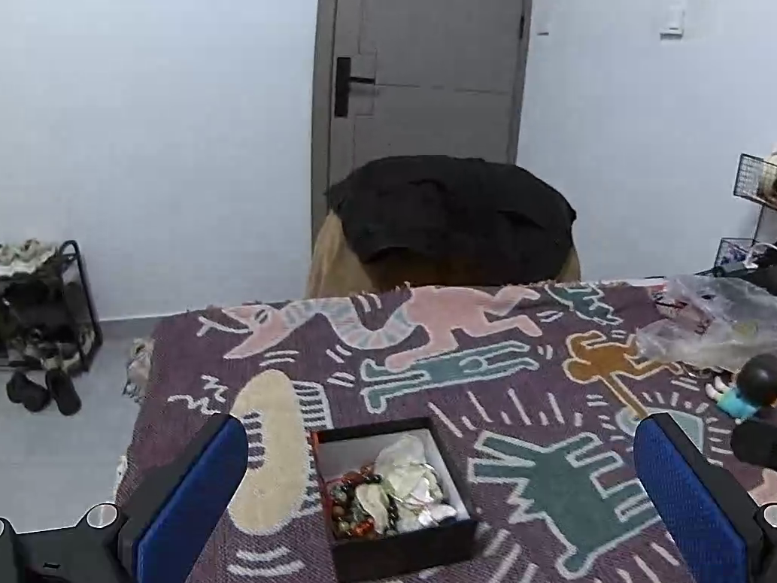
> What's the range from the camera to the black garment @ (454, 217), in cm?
The depth is 87.2cm.
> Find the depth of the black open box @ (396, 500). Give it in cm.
Roughly 32.7cm.
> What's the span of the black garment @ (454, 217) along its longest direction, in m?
Around 0.478m, longest side.
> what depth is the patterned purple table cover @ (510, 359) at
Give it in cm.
57.4cm from the camera.
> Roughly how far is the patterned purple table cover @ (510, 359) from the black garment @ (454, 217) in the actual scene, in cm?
roughly 37.5cm
